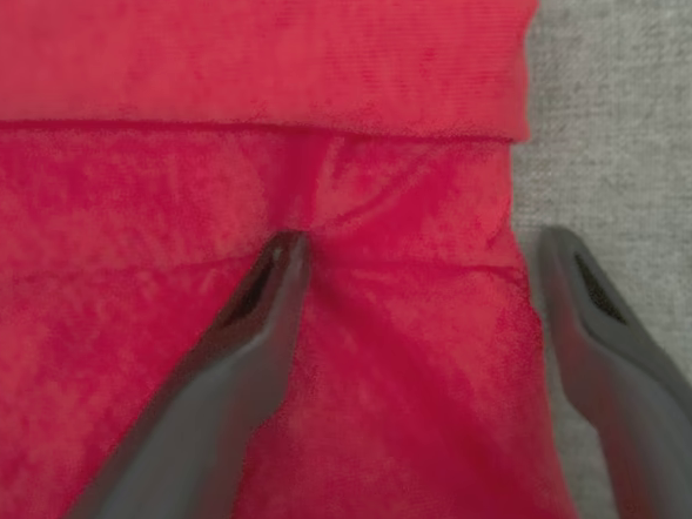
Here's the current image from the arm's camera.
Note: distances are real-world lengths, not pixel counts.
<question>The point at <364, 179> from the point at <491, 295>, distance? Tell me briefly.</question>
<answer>It's about 3.0 cm.</answer>
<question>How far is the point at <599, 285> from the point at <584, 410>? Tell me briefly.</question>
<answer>It's about 1.8 cm.</answer>
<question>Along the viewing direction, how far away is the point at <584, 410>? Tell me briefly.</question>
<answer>Around 8.5 cm.</answer>
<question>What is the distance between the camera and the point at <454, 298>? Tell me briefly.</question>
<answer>Somewhere near 9.4 cm.</answer>
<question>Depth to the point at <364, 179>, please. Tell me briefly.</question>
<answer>10.2 cm, roughly.</answer>
